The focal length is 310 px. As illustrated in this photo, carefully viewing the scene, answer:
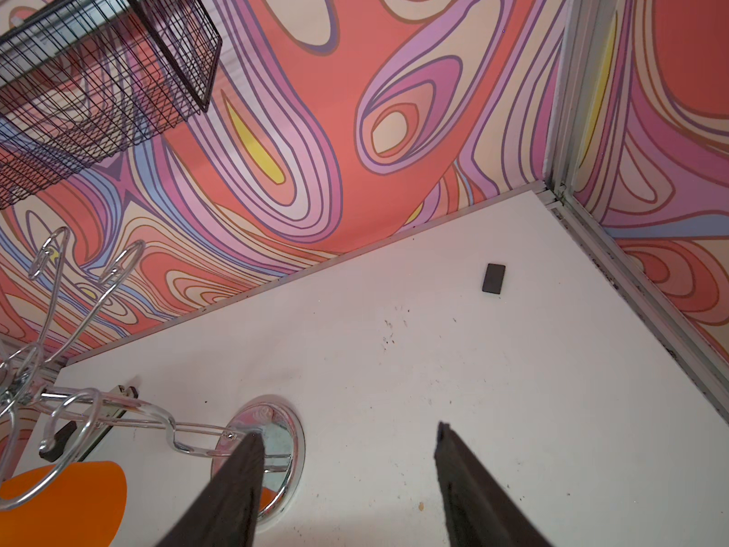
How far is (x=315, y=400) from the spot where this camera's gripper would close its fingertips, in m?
0.398

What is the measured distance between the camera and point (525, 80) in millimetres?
460

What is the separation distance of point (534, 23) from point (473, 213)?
25.7 centimetres

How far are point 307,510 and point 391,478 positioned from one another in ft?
0.378

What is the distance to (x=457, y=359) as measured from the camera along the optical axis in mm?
436

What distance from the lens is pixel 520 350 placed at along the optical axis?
42.0cm

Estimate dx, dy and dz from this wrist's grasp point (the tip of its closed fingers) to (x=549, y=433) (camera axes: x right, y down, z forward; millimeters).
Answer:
(216, 119, 268)

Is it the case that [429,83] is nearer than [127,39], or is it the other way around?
[127,39]

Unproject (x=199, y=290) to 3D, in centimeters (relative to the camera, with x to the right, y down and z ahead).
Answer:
(-36.6, 3.5, 65.2)

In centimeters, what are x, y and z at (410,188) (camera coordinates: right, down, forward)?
(7.9, -14.4, 55.8)

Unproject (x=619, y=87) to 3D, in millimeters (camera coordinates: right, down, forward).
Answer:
(320, -220, 409)

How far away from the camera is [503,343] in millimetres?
430

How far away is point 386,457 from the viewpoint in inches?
15.52

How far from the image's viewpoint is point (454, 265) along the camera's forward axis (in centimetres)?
52.1

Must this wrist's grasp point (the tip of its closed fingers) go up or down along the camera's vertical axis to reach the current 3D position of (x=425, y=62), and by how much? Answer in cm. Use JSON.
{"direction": "up", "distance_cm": 31.9}

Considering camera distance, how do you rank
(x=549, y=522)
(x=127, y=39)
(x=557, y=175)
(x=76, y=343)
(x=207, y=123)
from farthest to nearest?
(x=76, y=343) → (x=557, y=175) → (x=207, y=123) → (x=127, y=39) → (x=549, y=522)

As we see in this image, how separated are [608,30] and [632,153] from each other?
0.472 feet

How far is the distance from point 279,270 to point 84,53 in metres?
0.415

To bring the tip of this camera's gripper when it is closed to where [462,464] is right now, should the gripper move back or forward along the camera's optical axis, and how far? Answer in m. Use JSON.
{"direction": "back", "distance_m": 0.018}

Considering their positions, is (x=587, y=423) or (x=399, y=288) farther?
(x=399, y=288)

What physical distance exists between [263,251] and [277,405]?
0.281 m

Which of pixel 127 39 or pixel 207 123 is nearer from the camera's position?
pixel 127 39

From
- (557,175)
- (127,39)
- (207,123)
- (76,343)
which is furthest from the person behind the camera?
(76,343)

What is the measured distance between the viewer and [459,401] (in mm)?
406

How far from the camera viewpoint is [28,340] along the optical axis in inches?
26.28

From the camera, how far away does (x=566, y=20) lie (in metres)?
0.413

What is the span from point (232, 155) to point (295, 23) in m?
0.194
